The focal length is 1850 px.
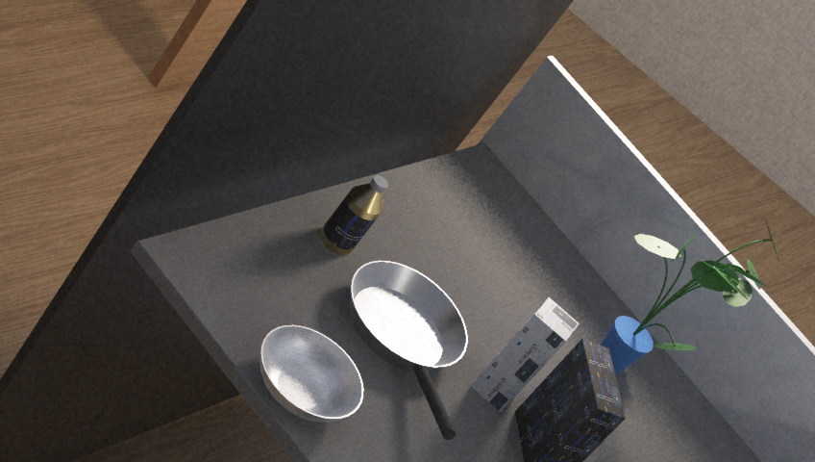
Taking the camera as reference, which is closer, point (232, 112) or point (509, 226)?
point (232, 112)

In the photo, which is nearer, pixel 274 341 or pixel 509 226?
pixel 274 341

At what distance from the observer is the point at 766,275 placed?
6.020m

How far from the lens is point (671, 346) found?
3.395 metres

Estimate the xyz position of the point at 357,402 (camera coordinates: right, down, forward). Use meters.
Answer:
(-0.082, 0.280, 3.018)

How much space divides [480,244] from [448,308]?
0.288 m

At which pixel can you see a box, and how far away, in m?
(571, 407), 3.146 m

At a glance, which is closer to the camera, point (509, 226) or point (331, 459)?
point (331, 459)

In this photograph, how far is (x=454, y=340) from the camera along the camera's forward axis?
3309mm

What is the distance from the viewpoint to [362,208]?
3.270 meters

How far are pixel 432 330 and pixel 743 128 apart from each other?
3.376m

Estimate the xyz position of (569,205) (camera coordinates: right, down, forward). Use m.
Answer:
(0.331, -0.052, 3.772)

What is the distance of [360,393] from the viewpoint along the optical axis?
303.1 cm

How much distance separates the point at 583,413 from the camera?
3.106 metres

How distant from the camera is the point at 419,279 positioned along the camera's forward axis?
3354 mm

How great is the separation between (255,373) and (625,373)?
878 mm

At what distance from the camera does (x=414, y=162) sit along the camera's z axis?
3830 mm

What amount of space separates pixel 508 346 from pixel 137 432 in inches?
44.83
